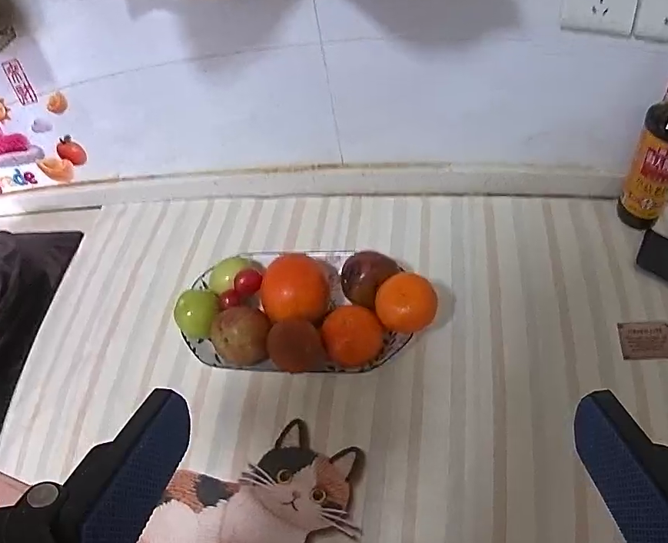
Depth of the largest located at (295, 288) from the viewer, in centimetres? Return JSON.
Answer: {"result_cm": 49.2}
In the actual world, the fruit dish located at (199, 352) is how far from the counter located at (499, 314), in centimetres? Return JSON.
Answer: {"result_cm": 34.0}
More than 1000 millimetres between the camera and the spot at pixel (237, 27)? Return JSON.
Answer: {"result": false}
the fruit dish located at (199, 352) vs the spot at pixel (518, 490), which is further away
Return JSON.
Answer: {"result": "fruit dish located at (199, 352)"}
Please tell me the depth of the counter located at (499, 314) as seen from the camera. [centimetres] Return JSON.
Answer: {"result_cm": 51.6}
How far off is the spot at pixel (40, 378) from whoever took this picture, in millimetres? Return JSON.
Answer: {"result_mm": 560}
